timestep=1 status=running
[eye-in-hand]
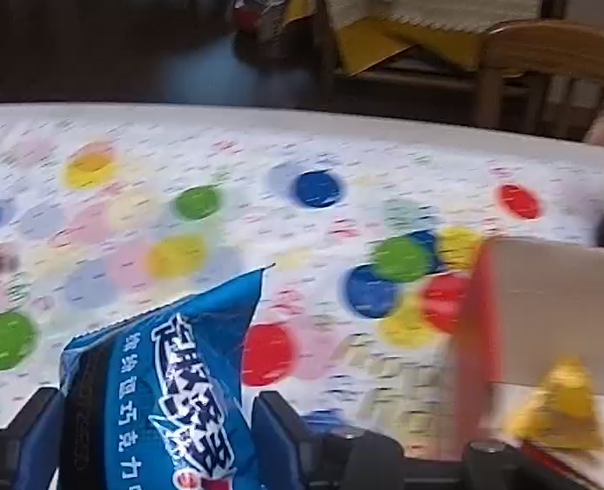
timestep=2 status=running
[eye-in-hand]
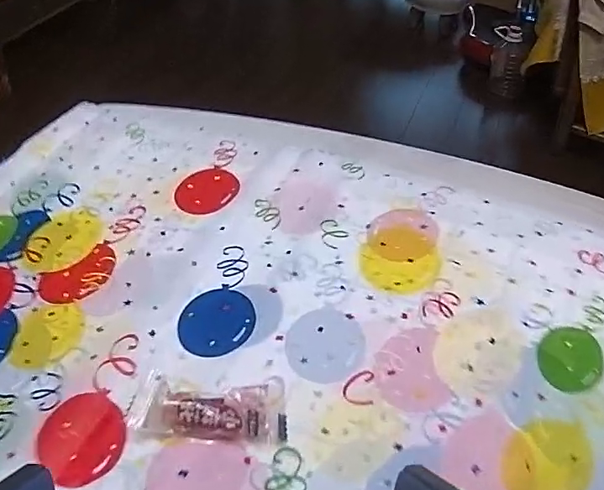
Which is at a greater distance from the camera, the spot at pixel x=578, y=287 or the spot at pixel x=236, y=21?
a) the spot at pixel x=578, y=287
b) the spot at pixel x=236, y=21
b
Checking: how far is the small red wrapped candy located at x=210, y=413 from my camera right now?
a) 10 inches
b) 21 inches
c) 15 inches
a
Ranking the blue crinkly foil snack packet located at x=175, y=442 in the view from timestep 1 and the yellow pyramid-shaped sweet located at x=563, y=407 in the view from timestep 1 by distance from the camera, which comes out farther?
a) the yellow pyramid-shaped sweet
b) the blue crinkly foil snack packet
a
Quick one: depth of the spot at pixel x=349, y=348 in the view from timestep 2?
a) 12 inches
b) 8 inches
a
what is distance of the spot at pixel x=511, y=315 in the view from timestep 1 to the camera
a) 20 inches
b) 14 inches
b
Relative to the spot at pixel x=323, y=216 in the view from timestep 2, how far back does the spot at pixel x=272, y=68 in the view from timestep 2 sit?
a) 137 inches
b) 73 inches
b
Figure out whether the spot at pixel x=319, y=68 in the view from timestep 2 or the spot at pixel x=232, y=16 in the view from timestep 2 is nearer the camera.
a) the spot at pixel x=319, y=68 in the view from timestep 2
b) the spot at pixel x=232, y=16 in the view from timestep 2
a
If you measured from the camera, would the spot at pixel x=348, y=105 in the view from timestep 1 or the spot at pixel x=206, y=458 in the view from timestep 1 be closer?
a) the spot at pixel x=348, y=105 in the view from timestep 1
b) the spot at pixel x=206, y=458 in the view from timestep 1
b
